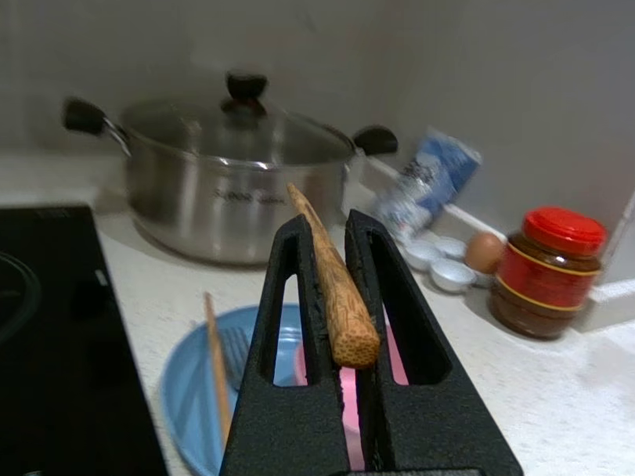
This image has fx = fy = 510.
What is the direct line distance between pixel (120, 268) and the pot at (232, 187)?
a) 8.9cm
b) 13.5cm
b)
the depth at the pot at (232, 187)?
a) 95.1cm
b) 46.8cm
b)
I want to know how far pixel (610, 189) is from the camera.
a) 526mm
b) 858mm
a)
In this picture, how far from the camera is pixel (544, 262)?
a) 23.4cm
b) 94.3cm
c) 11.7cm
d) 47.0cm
d)
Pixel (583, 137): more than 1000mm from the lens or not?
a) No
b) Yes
a)
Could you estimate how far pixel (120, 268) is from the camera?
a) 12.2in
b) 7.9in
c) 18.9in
c)
